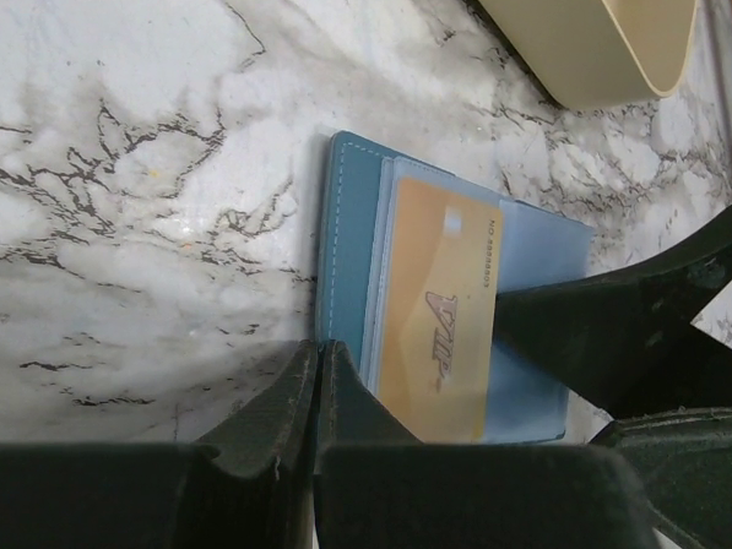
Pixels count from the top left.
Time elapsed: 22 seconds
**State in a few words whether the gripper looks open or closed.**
Closed, or nearly so

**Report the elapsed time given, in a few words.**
22 seconds

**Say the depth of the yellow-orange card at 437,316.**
178mm

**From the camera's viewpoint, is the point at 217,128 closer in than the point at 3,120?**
no

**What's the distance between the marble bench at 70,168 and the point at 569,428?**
252mm

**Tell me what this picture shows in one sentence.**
A dark gripper is at the edge of a blue holder containing a yellow-orange VIP card, on a marble-patterned surface with part of a cream container at the top right.

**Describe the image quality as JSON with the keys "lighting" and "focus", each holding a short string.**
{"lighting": "dim and fairly even", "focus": "slightly soft"}

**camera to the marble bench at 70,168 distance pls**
111mm

